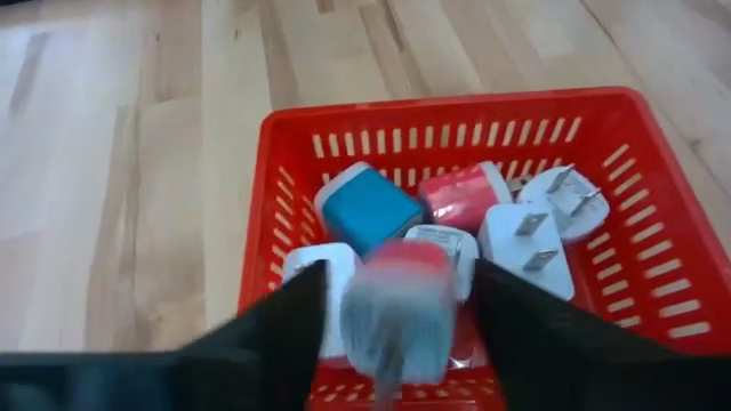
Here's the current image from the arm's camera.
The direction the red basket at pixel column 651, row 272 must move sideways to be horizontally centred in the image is left.
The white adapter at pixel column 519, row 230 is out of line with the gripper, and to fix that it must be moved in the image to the left.
